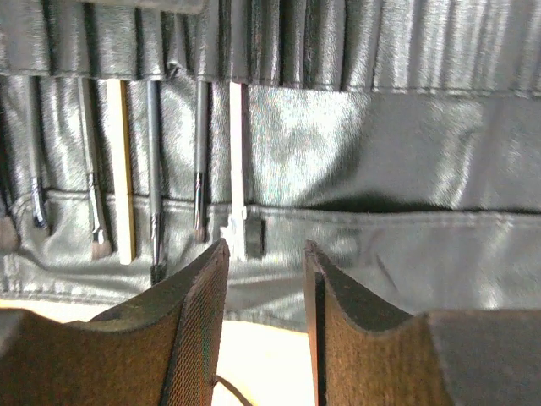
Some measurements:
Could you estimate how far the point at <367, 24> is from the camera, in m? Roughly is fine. Somewhere near 0.15 m.
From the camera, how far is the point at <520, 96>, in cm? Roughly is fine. It's roughly 15 cm from the lens.
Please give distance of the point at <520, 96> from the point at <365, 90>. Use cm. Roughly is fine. It's about 7 cm.
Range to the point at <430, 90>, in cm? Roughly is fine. 15 cm, roughly.
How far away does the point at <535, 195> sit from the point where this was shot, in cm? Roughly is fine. 17 cm from the camera.
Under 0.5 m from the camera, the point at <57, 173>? yes
